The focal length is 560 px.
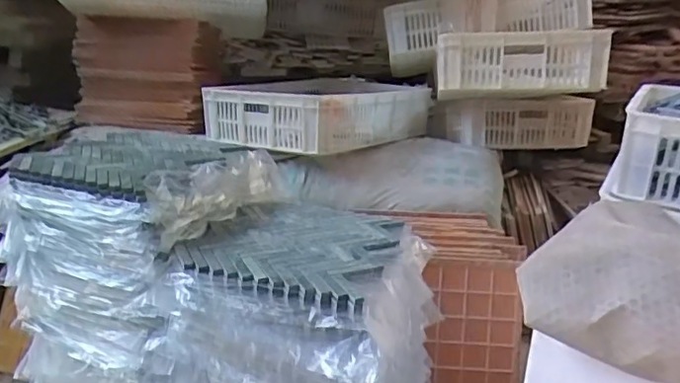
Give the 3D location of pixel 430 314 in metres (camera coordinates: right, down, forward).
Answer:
(0.122, 0.166, 0.750)

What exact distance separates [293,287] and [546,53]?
35.25 inches

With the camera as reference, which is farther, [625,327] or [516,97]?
[516,97]

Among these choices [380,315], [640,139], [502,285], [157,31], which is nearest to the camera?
[380,315]

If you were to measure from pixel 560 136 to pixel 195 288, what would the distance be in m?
1.290

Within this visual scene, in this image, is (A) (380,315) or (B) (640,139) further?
(B) (640,139)

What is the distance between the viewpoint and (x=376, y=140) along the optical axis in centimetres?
135.0

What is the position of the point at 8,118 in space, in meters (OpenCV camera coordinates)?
(-0.669, -0.147, 1.123)

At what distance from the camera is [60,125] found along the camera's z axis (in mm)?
1229

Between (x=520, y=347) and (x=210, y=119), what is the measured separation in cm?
80.0

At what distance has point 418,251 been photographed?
777 mm

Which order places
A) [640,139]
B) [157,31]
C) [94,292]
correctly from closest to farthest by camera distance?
1. [94,292]
2. [640,139]
3. [157,31]

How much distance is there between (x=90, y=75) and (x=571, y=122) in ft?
4.154

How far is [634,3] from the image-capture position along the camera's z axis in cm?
149.6

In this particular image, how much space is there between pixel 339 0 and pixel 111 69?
0.553 m

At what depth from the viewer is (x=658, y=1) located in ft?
5.000

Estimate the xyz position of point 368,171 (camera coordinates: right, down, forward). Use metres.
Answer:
(0.061, -0.044, 1.209)

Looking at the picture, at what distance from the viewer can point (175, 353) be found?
0.668 meters

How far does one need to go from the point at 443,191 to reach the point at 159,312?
0.740 meters

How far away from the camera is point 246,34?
1.399 m

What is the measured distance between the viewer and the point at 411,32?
1342 mm

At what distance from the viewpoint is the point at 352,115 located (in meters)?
1.221

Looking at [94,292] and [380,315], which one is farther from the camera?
[94,292]
